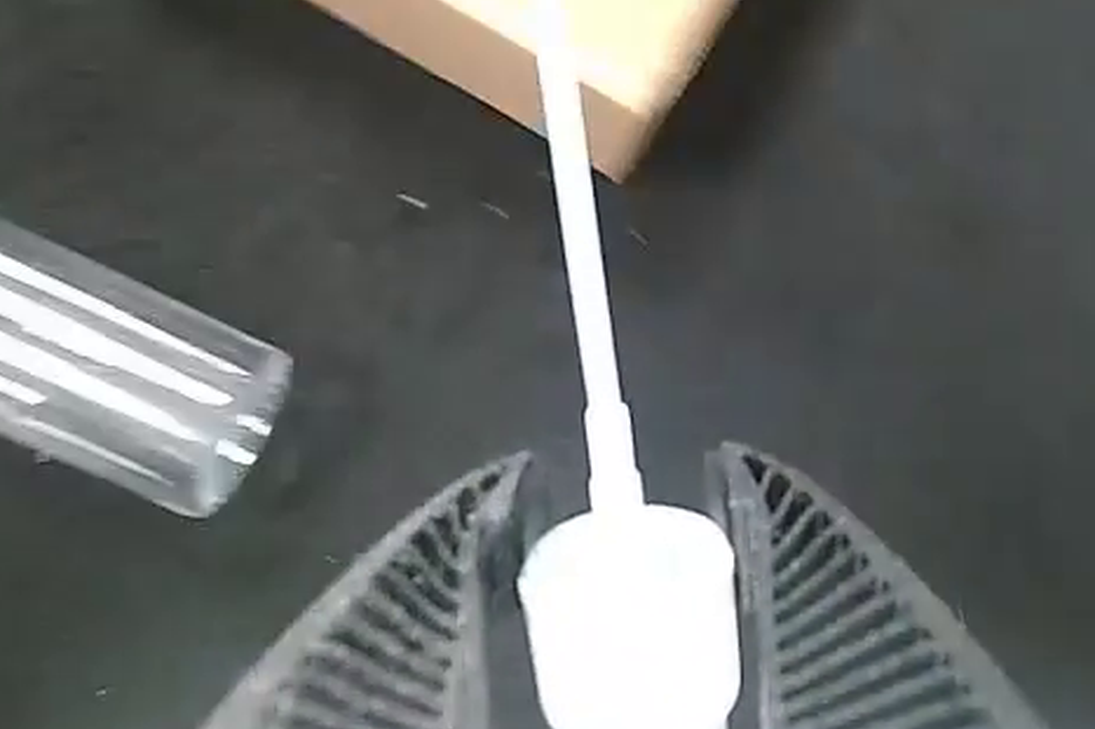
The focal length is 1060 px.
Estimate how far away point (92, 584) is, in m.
0.249
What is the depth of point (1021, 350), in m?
0.294
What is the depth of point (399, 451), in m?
0.264
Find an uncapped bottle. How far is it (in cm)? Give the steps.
Location: (90, 373)
Edge pixels: (40, 451), (123, 275)
Span in the image = √((123 - 40)² + (451 - 275)²) = 195 px
True span ≈ 4.3 cm
Depth = focal length × true span / span in the image = 1060 × 4.3 / 195 = 23.4 cm
